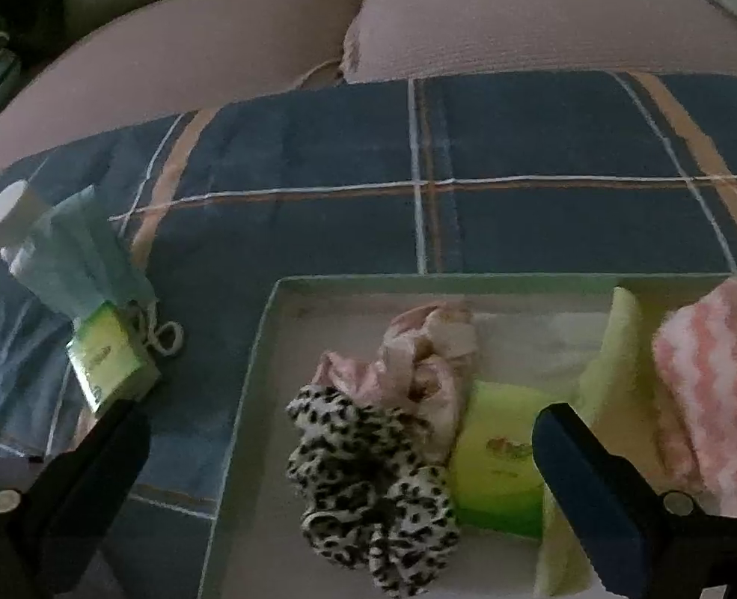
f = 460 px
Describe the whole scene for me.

A shallow tray sits on a dark blue checked cloth, holding a black-and-white spotted scrunchie, a shiny pink one, a yellow-green packet and a pink-and-white cloth. To the left of the tray are a small green and yellow box, a light blue face mask and a white item. Two dark gripper fingers reach in from the bottom of the view.

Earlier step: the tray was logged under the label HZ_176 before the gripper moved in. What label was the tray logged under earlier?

The tray was logged under the label HZ_176.

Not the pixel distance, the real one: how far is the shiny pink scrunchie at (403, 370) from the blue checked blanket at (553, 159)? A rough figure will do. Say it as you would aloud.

twenty centimetres

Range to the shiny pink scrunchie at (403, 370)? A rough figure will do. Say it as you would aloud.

twenty centimetres

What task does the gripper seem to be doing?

It seems to be sorting or tidying small items into or out of the tray.

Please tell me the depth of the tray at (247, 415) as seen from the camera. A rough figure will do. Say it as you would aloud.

twenty-one centimetres

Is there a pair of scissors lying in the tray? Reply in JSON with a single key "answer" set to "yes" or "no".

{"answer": "no"}

